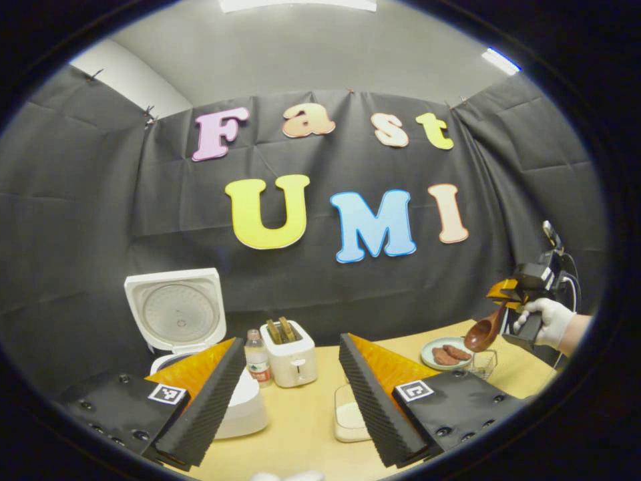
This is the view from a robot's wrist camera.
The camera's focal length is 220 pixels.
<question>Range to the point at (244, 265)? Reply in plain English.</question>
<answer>Looks like 83.5 cm.</answer>
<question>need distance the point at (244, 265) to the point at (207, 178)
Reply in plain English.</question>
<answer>That's roughly 48.5 cm.</answer>
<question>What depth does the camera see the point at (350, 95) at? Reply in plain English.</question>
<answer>About 92.6 cm.</answer>
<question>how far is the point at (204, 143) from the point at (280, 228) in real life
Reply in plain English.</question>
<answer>Roughly 64.6 cm in a straight line.</answer>
